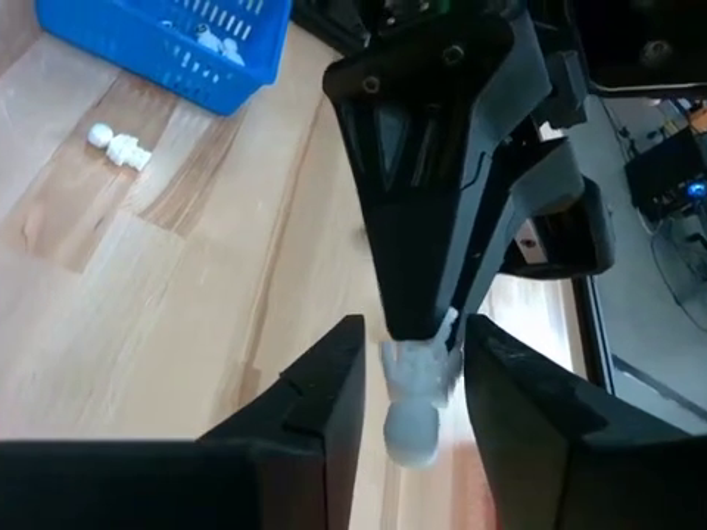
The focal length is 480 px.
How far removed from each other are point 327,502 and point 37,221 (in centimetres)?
26.3

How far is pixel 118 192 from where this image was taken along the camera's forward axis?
0.962 ft

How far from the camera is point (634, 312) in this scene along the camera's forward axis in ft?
7.98

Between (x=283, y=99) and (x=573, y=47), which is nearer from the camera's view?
(x=573, y=47)

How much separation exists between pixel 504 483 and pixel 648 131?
460.9 centimetres

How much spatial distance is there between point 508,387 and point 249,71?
302 mm

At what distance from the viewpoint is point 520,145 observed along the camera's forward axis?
146 mm

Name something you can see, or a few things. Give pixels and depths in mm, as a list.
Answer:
- small white trinket [411,405]: 102 mm

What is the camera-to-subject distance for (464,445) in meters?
0.35

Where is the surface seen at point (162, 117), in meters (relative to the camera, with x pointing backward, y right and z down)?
(-0.335, -0.130, -0.102)

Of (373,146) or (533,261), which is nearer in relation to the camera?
(373,146)

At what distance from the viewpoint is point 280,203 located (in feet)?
1.18

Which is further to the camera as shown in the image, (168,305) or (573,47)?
(168,305)

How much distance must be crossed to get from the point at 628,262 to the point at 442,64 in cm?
299.0

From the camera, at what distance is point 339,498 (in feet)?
0.24

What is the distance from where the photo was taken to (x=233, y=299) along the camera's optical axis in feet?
1.00

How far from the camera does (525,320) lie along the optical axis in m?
0.46

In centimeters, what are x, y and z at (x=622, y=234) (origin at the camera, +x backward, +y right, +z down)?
(-280.9, 162.4, -18.2)
